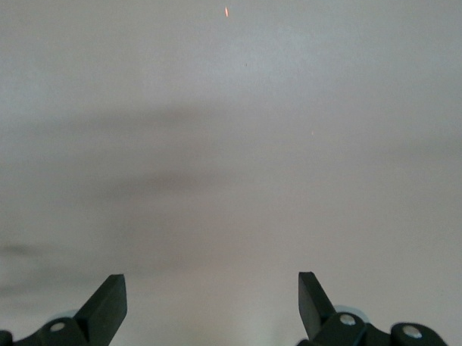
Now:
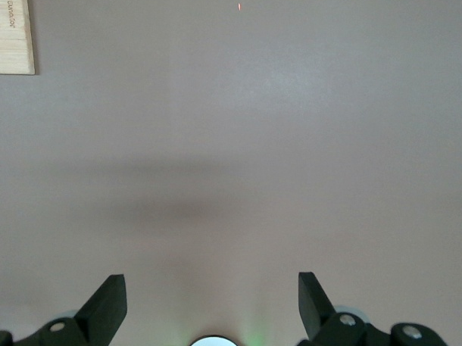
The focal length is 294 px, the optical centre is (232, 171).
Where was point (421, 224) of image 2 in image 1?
[453, 251]
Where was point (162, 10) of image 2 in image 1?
[123, 26]
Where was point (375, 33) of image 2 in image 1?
[399, 35]
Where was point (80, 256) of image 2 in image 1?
hidden
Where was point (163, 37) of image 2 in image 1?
[129, 61]
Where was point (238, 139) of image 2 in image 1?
[236, 179]
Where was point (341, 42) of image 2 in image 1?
[357, 50]
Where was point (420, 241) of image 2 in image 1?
[451, 268]
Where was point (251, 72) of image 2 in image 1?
[247, 96]
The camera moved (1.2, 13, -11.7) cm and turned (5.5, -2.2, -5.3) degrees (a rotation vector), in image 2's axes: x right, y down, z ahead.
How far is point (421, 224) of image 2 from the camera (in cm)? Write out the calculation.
In image 1: (453, 251)
Lens distortion: small
With the camera's turn undone = (453, 251) rotated by (-5.5, 2.2, 5.3) degrees = (469, 308)
Parallax in y = 308 − 224 = 84 px
Pixels from centre = 308 − 171 = 137 px
Depth = (focal length × move down − pixels from centre × move ahead) ÷ parallax = (294 × 13 − 137 × (-11.7)) ÷ 84 = (3822 − (-1602.9)) ÷ 84 = 5424.9 ÷ 84 = 64.6 cm
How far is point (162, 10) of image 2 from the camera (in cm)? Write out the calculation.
In image 1: (123, 26)
Lens distortion: small
With the camera's turn undone = (123, 26) rotated by (-5.5, 2.2, 5.3) degrees = (152, 53)
Parallax in y = 53 − 10 = 43 px
Pixels from centre = 53 − 171 = -118 px
Depth = (focal length × move down − pixels from centre × move ahead) ÷ parallax = (294 × 13 − (-118) × (-11.7)) ÷ 43 = (3822 − 1380.6) ÷ 43 = 2441.4 ÷ 43 = 56.8 cm
